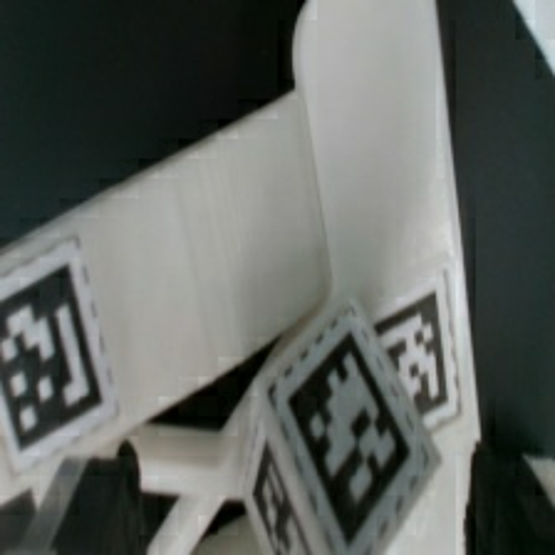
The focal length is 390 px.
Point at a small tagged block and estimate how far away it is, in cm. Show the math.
Location: (343, 454)
Endpoints: (245, 484), (409, 402)
Span in the image = √((409 - 245)² + (484 - 402)²) = 183 px
Real span ≈ 4.2 cm
Depth = focal length × real span / span in the image = 390 × 4.2 / 183 = 9.0 cm
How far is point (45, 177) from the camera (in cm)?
11.1
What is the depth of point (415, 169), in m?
0.10
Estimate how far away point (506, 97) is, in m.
0.13
